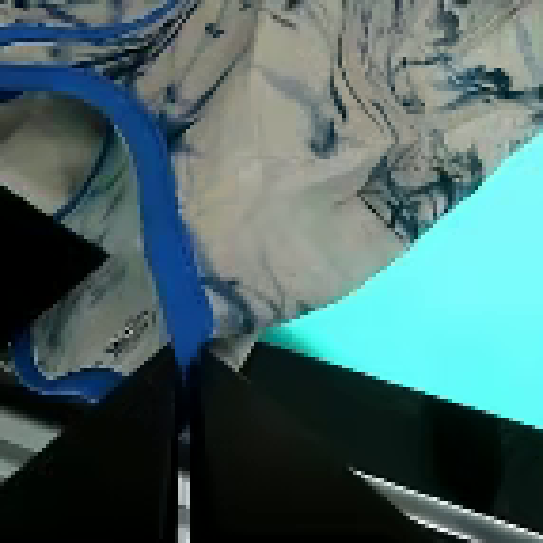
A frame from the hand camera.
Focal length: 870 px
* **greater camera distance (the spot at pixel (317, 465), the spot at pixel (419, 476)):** the spot at pixel (419, 476)
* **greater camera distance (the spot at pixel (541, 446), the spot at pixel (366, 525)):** the spot at pixel (541, 446)
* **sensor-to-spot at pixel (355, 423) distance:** 367 millimeters
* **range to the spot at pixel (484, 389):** 357 millimeters
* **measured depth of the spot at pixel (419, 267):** 358 millimeters
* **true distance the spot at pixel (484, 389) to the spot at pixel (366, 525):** 270 millimeters
